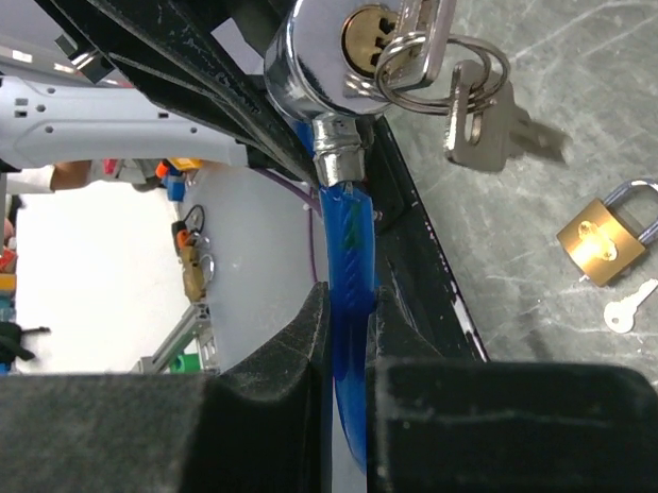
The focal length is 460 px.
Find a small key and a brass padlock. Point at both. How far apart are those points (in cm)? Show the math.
Small key: pixel (619, 309), depth ≈ 31.1 cm
Brass padlock: pixel (603, 248), depth ≈ 30.8 cm
Gap in the image plane ≈ 4.4 cm
Depth gap = 31.1 - 30.8 = 0.3 cm
Distance = √(gap in the image plane² + depth gap²) = √(4.4² + 0.3²) = 4.4 cm
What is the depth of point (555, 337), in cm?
34.3
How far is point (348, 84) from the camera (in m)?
0.112
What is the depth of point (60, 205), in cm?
246.6
